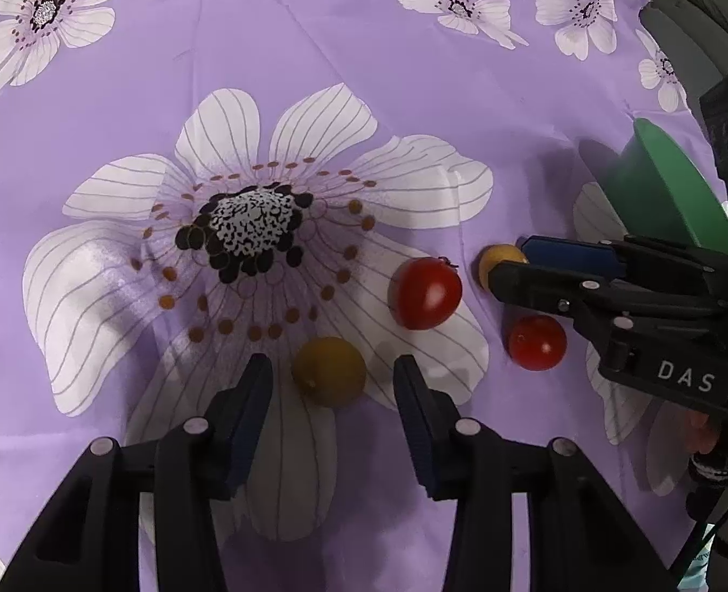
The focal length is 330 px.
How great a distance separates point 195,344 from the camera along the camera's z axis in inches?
4.43

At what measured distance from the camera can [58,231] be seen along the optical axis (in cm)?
9.3

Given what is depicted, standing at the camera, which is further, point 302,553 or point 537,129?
point 537,129

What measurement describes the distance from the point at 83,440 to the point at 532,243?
8.84 inches

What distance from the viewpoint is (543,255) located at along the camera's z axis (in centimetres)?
15.4

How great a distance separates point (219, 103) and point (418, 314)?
6.92 inches

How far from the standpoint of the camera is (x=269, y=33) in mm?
214

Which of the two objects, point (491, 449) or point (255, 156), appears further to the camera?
point (255, 156)

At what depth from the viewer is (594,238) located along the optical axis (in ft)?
0.56

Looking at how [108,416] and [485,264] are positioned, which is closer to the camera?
[108,416]

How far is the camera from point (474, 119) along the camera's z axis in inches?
8.29

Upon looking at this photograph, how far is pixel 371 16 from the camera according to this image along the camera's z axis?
270 mm

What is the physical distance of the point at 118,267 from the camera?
0.09m

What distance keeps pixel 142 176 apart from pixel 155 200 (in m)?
0.03

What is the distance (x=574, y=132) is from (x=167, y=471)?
378 millimetres

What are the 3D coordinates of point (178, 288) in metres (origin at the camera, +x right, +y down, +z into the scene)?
(-0.066, -0.002, 0.105)

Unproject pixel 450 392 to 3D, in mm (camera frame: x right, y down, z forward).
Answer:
(38, 42, 138)
